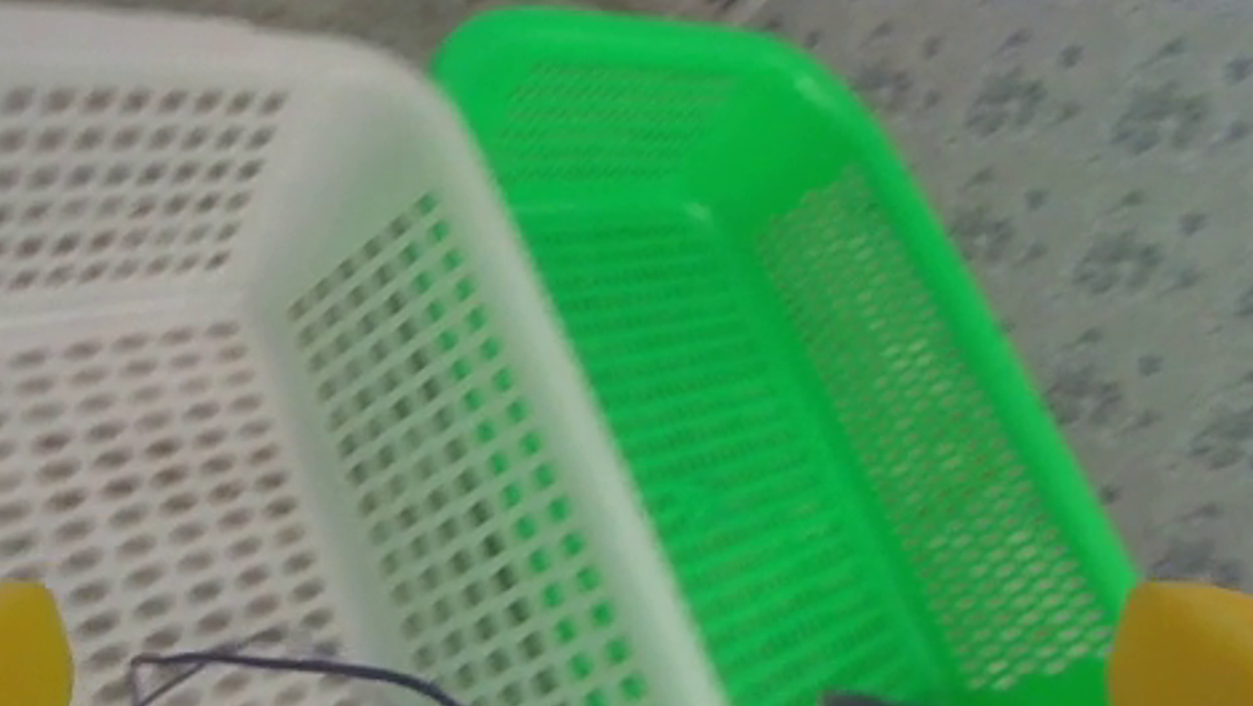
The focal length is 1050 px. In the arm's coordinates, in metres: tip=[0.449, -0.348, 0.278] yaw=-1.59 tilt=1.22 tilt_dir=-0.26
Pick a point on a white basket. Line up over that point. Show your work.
White basket: at (372, 300)
Spot straight below the gripper: below the image
Error right in the image: about 0.041 m
Error up in the image: about 0.176 m
Image right, in the arm's axes = (cos(yaw), sin(yaw)) = (cos(-1.59), sin(-1.59)) = (-0.019, -1.000)
Image up, in the arm's axes = (-sin(yaw), cos(yaw)) = (1.000, -0.019)
Move = error right * image right + error up * image up = 0.041 * (-0.019, -1.000) + 0.176 * (1.000, -0.019) = (0.175, -0.044) m
New position = tip + move = (0.449, -0.348) + (0.175, -0.044) = (0.624, -0.392) m
Length of the move = sqrt(0.175^2 + (-0.044)^2) = 0.180 m
Lined up before the move (within 0.02 m)? 0.180 >= 0.02, so no
